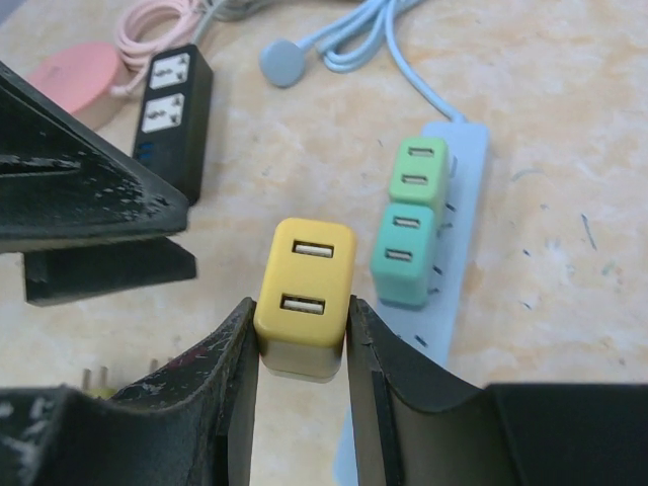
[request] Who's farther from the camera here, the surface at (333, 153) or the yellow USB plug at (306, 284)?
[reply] surface at (333, 153)
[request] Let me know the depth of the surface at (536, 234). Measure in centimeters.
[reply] 27.2
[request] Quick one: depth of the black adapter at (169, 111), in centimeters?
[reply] 36.0
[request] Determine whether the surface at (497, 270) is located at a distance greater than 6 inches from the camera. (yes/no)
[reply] Yes
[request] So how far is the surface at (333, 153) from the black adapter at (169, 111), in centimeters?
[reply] 14.2
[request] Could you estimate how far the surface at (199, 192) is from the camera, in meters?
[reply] 0.352
